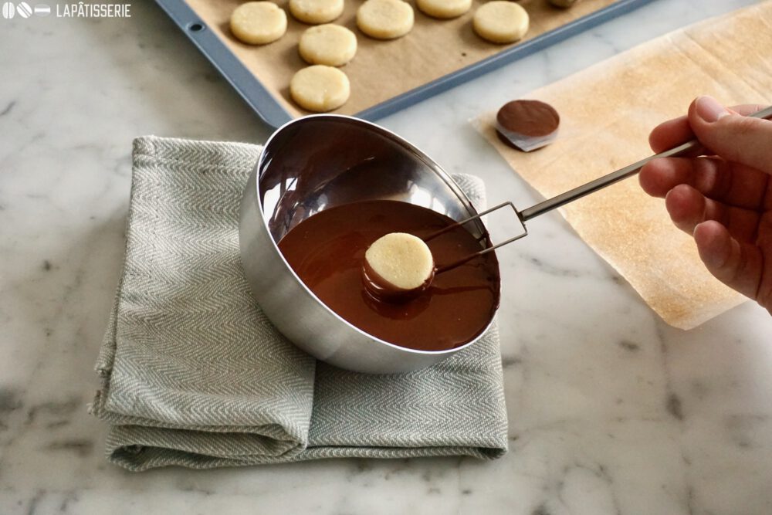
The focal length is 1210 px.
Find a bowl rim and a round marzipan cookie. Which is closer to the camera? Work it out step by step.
Bowl rim: pixel (421, 157), depth ≈ 62.3 cm
Round marzipan cookie: pixel (319, 88), depth ≈ 73.5 cm
Compare the depths: 62.3 < 73.5
Answer: bowl rim
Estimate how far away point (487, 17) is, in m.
0.788
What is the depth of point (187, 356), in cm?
57.0
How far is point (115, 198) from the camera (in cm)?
67.9
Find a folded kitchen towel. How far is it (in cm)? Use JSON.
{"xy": [239, 359], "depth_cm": 57.1}
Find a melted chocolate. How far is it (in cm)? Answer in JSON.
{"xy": [416, 317], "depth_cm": 57.1}
